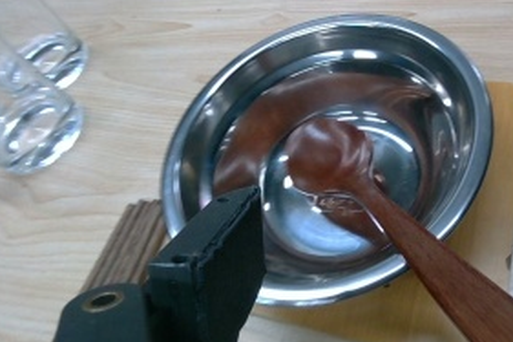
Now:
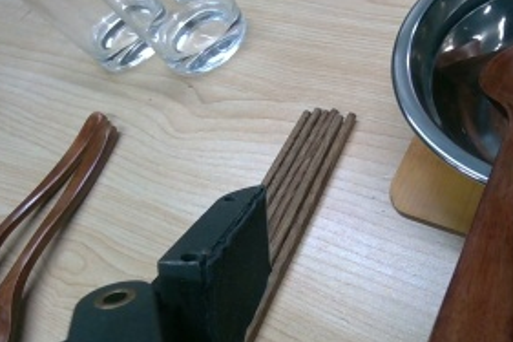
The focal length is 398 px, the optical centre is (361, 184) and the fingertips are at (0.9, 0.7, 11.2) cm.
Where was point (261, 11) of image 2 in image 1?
[100, 99]
